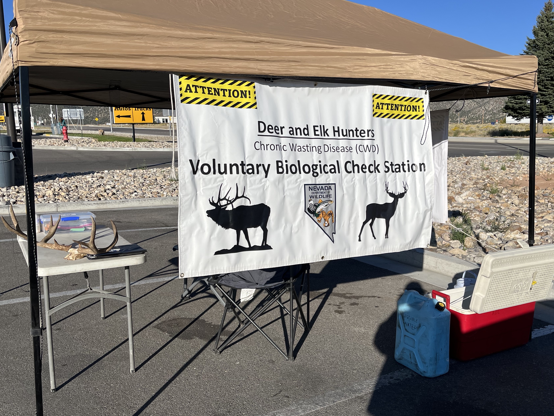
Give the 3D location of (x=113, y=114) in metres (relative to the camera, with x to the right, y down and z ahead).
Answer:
(-10.37, -5.95, 34.02)

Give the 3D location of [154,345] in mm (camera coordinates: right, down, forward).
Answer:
(-1035, 1168, 4492)

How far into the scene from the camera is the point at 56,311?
361cm

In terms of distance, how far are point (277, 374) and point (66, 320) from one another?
7.53ft

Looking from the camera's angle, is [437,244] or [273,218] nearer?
[273,218]

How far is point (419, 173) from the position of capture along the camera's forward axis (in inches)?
187

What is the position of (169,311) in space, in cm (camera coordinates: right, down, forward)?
(-108, 104, 532)

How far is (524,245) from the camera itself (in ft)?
23.2

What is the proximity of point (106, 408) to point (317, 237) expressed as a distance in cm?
194

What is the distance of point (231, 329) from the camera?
4827 mm

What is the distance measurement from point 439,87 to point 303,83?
5.43 feet

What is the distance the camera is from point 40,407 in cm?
291

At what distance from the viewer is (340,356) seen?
13.9ft

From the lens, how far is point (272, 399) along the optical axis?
3582 millimetres

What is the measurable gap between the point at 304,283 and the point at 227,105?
127 inches

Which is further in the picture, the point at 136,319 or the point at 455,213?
the point at 455,213

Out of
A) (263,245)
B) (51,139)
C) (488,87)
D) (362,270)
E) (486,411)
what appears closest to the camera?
(486,411)

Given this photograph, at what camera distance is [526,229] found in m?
8.12

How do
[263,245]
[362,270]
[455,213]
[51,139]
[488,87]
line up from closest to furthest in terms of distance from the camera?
[263,245], [488,87], [362,270], [455,213], [51,139]

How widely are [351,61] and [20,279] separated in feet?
15.5

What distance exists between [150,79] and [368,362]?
3462 millimetres

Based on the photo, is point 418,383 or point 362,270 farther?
point 362,270

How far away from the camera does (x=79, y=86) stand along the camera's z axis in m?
5.98
